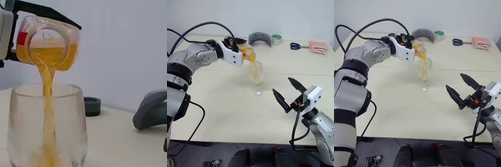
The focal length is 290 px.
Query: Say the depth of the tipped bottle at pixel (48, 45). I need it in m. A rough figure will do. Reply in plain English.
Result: Roughly 0.26 m from the viewpoint.
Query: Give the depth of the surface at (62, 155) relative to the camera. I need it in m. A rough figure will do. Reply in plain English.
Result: Approximately 0.23 m.
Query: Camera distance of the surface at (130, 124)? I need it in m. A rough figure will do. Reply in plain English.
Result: Somewhere near 0.65 m.
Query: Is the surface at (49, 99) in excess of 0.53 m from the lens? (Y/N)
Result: N
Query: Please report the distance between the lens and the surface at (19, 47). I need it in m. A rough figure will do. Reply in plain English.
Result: Estimated at 0.26 m.
